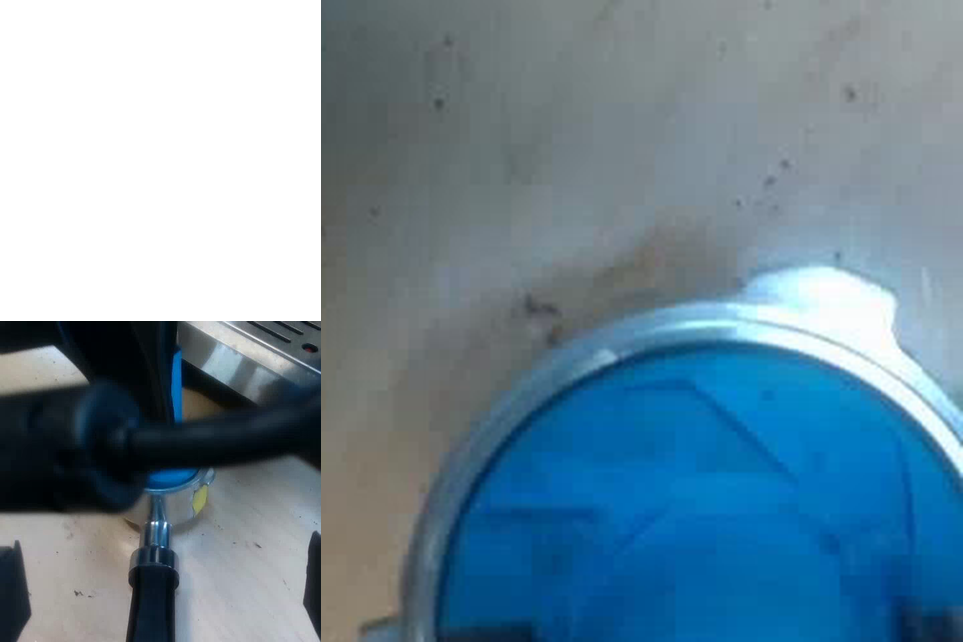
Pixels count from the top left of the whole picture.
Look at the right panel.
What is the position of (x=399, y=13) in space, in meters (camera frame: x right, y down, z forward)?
(-0.027, -0.035, 0.178)

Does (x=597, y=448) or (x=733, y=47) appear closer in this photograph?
(x=597, y=448)

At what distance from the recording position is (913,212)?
18.6 centimetres

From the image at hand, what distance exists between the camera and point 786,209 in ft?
0.604

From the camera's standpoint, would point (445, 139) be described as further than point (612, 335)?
Yes

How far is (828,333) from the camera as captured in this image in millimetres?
148

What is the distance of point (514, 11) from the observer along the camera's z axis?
0.589 feet

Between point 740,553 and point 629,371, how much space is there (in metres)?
0.028

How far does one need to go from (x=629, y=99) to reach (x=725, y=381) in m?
0.051

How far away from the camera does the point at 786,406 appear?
0.141 meters

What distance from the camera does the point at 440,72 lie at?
0.587 feet

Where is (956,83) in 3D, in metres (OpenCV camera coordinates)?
(0.037, -0.028, 0.186)

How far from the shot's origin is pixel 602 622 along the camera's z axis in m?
0.117

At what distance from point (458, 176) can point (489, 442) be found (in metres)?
0.046

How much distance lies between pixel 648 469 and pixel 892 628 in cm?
3.0

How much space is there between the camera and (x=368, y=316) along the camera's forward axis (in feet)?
0.587
